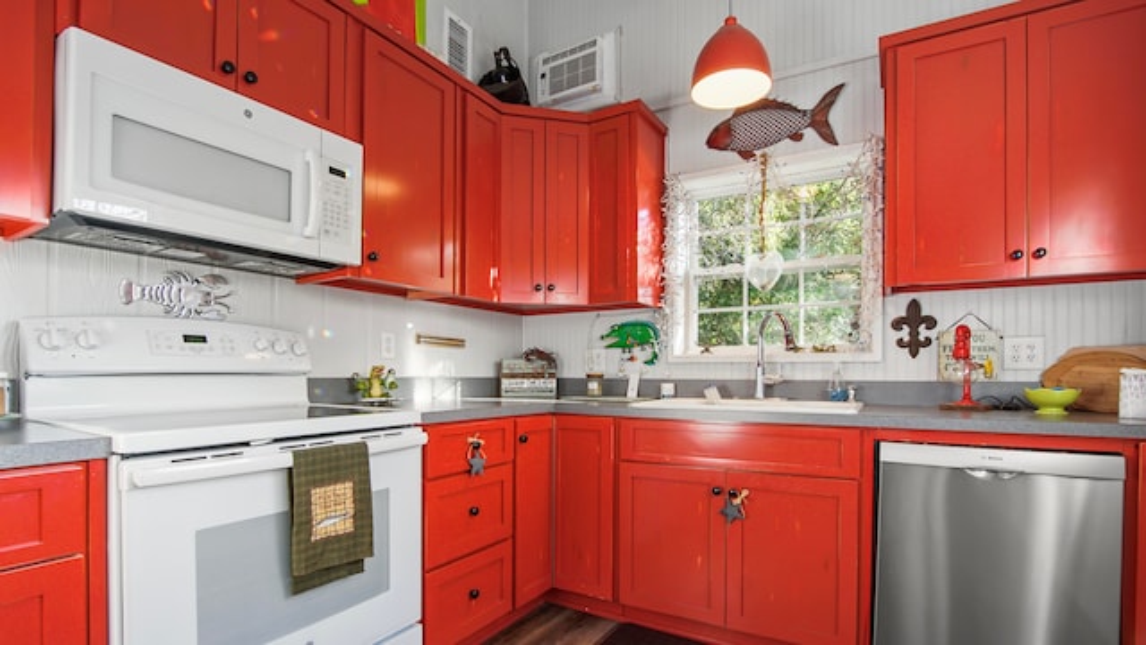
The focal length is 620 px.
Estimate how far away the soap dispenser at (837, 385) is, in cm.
266.2
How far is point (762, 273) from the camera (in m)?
2.926
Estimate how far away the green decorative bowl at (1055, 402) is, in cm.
206.6
